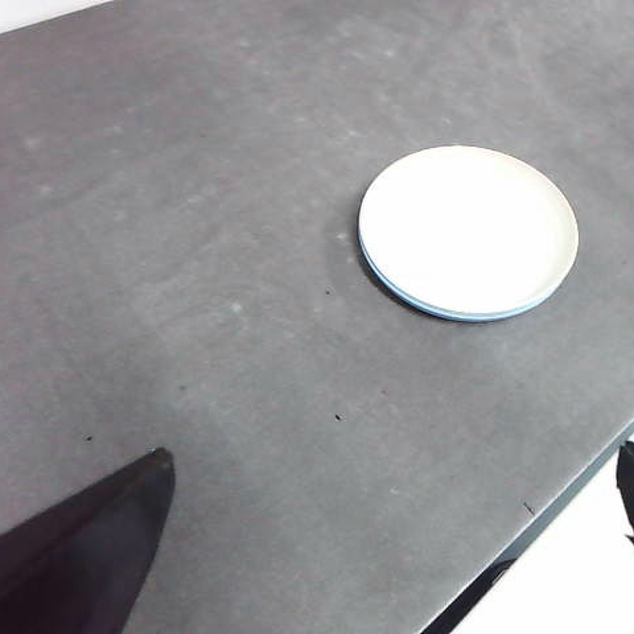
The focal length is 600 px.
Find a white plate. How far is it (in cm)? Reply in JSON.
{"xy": [469, 234], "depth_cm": 57.4}
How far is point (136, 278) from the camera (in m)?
0.526
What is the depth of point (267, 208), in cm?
58.6
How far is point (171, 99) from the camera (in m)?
0.662
